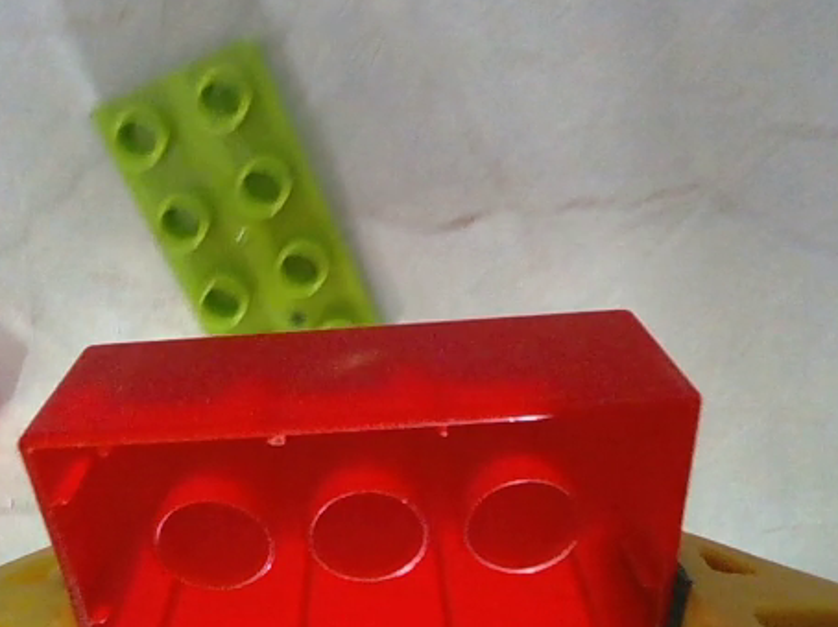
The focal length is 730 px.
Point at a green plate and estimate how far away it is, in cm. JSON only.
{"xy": [237, 194], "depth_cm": 12.6}
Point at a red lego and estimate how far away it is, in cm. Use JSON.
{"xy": [366, 491], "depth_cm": 6.9}
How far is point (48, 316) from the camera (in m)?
0.148
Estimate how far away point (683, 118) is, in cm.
13.4
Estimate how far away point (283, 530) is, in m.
0.073
